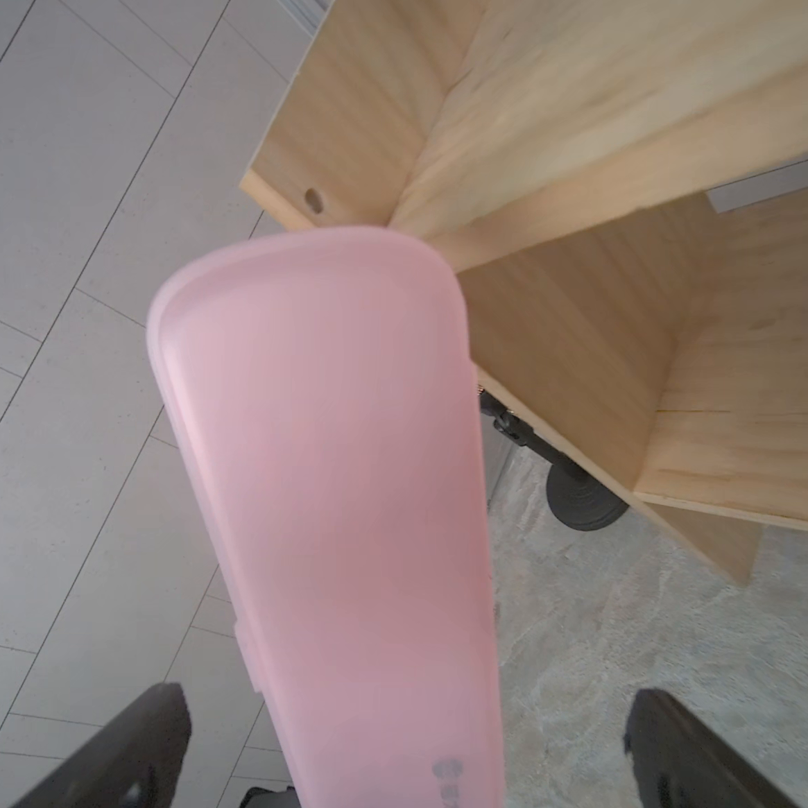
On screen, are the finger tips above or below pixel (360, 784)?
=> The finger tips appear above pixel (360, 784) in the picture.
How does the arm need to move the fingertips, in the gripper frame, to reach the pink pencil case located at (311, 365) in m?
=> Go 0.024 meters to the left, 0.052 meters up and 0.048 meters forward.
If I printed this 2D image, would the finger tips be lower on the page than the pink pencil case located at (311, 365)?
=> Yes.
